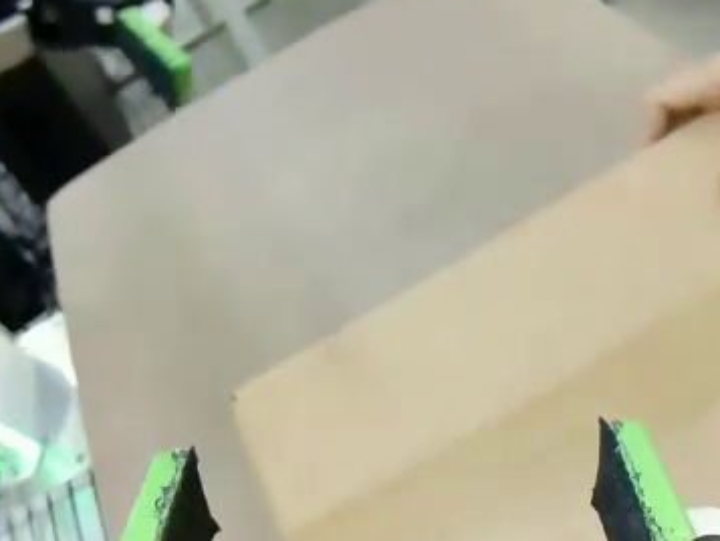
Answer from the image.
The distance from the camera to pixel x=204, y=307 is 0.59 meters.
In this photo, of pixel x=21, y=217 and pixel x=466, y=237, the more distant one is pixel x=21, y=217.
Pixel x=547, y=97 is at a depth of 0.61 meters.
Seen from the camera, pixel x=122, y=297 lies at a depth of 0.64 meters.
